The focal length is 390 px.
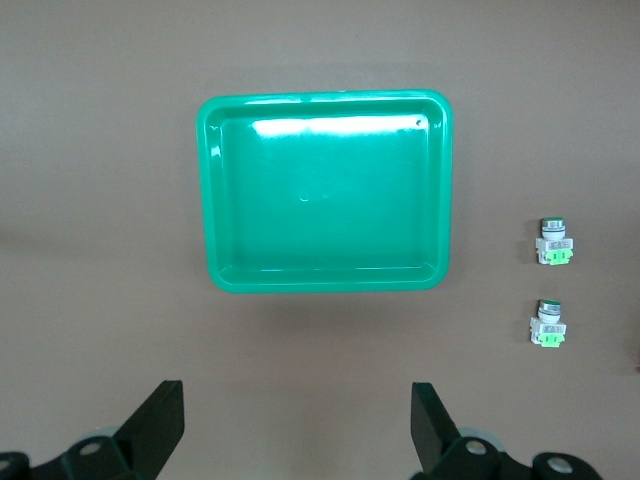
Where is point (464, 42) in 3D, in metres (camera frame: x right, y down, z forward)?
(0.183, -0.262, 0.498)

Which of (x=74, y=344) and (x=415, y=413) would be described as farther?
(x=74, y=344)

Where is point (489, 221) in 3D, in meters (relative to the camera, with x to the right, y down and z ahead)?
(0.234, -0.032, 0.542)

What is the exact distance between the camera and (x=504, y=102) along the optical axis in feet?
1.676

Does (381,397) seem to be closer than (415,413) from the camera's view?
No

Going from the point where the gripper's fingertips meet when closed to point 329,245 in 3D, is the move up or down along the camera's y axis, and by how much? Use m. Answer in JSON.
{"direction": "up", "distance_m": 0.061}

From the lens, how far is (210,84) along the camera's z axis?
1.698 ft

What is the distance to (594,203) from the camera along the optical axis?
0.533 meters

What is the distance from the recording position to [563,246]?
0.518 meters

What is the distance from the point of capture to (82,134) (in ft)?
1.756

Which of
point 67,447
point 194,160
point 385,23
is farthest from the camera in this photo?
point 67,447

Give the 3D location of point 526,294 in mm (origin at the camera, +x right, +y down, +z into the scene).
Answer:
(296, 73, 562)

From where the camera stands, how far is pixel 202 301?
1.896ft

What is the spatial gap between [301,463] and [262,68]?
0.603 metres

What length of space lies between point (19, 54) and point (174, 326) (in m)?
0.426

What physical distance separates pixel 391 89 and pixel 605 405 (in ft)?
1.887

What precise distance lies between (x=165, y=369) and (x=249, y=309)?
17.0 centimetres

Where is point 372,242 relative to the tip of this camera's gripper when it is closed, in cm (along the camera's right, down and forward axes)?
(8.1, -6.5, 38.9)

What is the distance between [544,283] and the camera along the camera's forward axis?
55.7 cm

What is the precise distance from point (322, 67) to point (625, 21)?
15.21 inches

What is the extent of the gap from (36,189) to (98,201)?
0.091 meters

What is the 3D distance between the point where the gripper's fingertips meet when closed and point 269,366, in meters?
0.455

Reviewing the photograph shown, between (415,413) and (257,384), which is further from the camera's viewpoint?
(257,384)

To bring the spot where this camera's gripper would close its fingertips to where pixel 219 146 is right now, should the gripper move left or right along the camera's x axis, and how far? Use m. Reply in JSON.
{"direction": "left", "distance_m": 0.130}

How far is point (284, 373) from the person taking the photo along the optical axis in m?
0.597

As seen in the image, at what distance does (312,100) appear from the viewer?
49.5 centimetres

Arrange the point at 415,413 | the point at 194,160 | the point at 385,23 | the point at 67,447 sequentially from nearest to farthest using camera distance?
1. the point at 415,413
2. the point at 385,23
3. the point at 194,160
4. the point at 67,447
